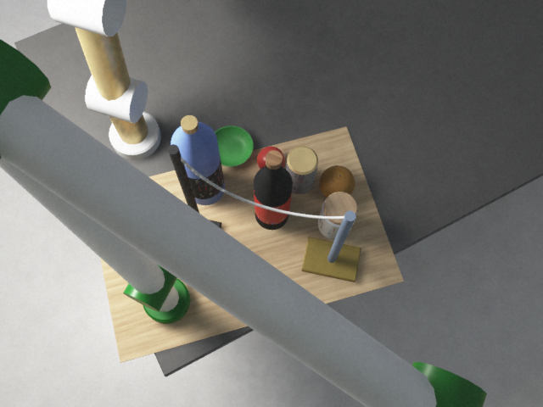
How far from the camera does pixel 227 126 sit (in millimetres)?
1344

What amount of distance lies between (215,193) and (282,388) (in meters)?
0.881

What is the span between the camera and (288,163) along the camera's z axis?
120.7 cm

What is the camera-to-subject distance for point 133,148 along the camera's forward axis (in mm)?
1312

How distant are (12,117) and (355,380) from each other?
35.8cm

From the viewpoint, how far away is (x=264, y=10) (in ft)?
4.886

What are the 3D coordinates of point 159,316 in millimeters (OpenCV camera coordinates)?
(-228, 232, 1180)

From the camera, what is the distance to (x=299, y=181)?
1.239 m

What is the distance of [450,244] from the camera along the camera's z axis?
2036 millimetres

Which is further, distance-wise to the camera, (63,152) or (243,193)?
(243,193)

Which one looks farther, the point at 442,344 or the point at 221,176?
the point at 442,344

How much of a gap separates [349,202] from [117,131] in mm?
539

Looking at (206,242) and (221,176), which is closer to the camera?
(206,242)

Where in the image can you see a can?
[302,169]

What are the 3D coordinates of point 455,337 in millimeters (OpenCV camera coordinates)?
(613, 449, 1925)

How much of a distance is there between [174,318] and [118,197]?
2.513ft

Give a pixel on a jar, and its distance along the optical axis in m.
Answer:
[335, 209], 1.177 m

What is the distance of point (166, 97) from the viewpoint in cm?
139.8

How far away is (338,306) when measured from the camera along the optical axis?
1956mm
